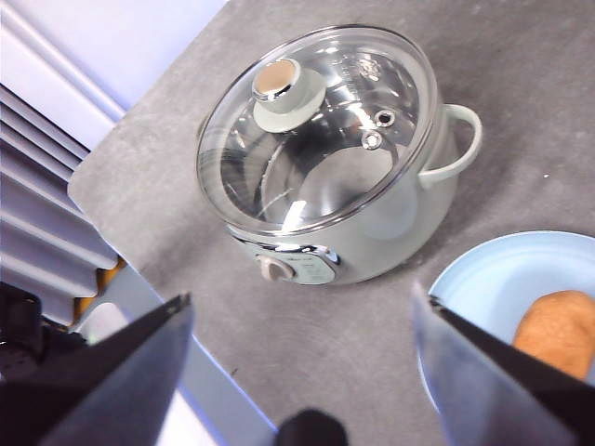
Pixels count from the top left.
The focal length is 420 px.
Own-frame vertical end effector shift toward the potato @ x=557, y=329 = down
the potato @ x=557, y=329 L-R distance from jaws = right: 7.1 inches
